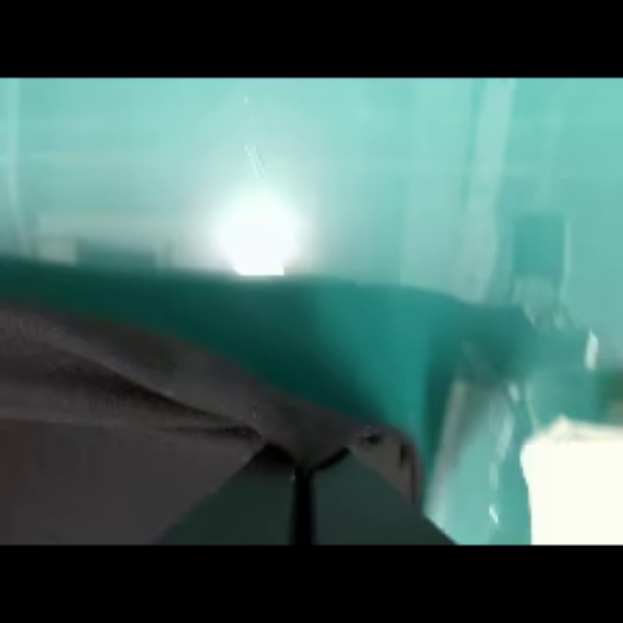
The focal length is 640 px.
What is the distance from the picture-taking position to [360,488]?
0.126 m

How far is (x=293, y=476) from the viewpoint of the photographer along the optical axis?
0.133 m

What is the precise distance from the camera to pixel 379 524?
0.363 ft

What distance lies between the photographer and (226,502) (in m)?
0.119

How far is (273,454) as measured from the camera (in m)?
0.143

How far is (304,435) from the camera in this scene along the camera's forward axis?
0.523 ft

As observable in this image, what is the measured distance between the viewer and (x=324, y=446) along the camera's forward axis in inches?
5.93

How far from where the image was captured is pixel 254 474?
13.2 cm
